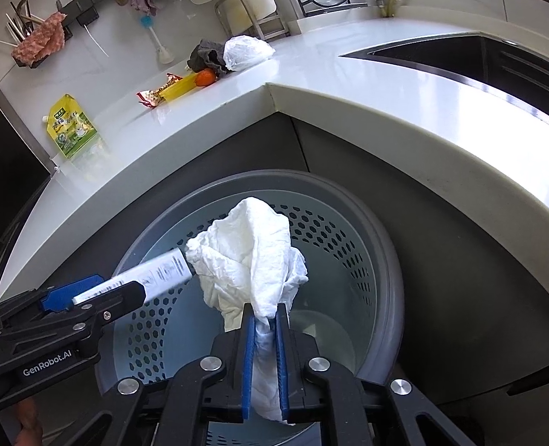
**Identify whichever of point <98, 97> and point <108, 205> lies farther from the camera.**
point <98, 97>

**Identify whichever of point <89, 127> and point <353, 381> lies farther from the camera.**
point <89, 127>

**Identify whichever of point <174, 63> and point <292, 165> lies farther from the camera.**
point <174, 63>

**How far would I have to move to get from point <98, 97> to point <471, 246> in a straight line? Use centimetres. Write numbers in words.**
eighty-eight centimetres

**For this image, determine the depth of point <471, 246>. Use centimetres. Write numbers in words.**
fourteen centimetres

**dist point <353, 381> to point <292, 165>? Use centimetres. Write numbers in words.**
thirty centimetres

**If you stretched a string from point <174, 63> straight to point <108, 205>, how long would it be? Use centimetres. Write numbers in words.**
sixty-three centimetres

